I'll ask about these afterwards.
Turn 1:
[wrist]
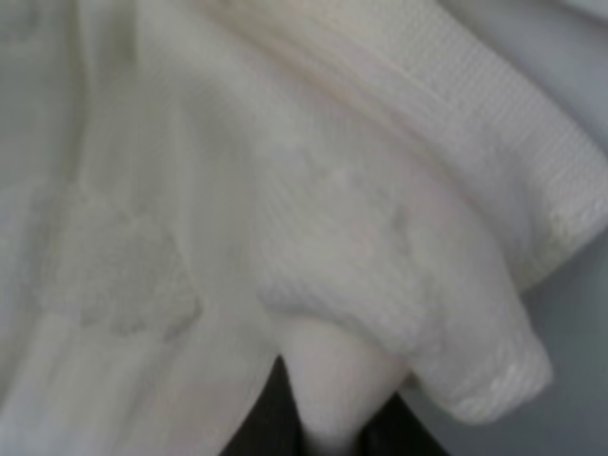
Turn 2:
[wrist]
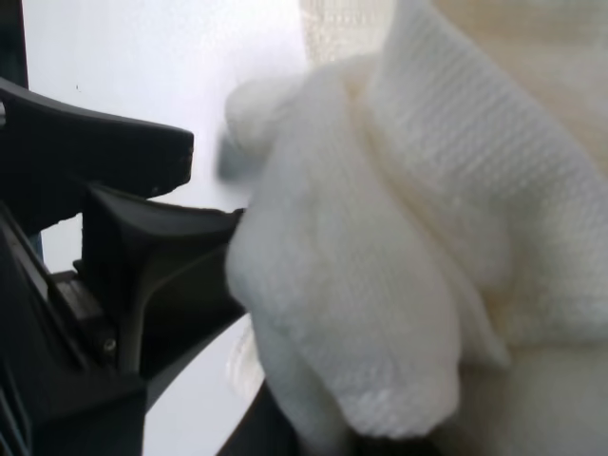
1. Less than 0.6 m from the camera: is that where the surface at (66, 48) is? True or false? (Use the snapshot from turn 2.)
true
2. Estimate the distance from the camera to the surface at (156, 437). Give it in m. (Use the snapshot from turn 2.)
0.316 m
